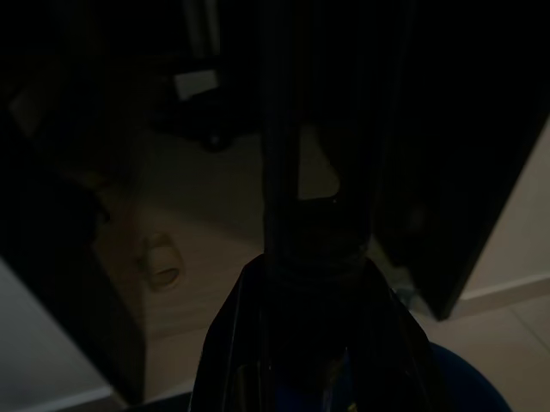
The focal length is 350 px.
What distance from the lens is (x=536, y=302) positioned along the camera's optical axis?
887 millimetres

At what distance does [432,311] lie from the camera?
872mm

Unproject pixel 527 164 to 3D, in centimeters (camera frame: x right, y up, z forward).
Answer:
(42.1, 6.3, 56.9)

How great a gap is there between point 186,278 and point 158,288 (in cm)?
8.2

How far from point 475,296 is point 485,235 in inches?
9.27

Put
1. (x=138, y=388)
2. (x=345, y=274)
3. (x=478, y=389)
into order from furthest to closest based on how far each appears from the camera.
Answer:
1. (x=138, y=388)
2. (x=478, y=389)
3. (x=345, y=274)

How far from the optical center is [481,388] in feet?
1.628

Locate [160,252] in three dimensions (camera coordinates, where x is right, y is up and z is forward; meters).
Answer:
(-0.333, -0.149, 1.010)

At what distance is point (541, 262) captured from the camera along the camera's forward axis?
32.63 inches

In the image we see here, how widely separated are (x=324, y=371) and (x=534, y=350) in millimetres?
976

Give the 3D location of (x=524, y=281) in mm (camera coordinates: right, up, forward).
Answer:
(627, -200, 855)

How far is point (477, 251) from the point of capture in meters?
0.708

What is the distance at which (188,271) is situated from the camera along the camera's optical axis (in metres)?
1.017

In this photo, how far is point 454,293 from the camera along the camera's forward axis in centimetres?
79.3

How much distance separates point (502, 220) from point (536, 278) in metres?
0.310

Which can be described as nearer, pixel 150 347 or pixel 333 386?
pixel 333 386

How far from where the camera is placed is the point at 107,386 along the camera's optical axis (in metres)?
0.689

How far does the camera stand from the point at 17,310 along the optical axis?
50.7cm

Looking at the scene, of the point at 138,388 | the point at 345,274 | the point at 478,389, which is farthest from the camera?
the point at 138,388

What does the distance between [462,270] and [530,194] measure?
0.206 metres

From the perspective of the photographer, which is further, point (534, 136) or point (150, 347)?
point (150, 347)

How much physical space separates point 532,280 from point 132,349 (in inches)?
38.38
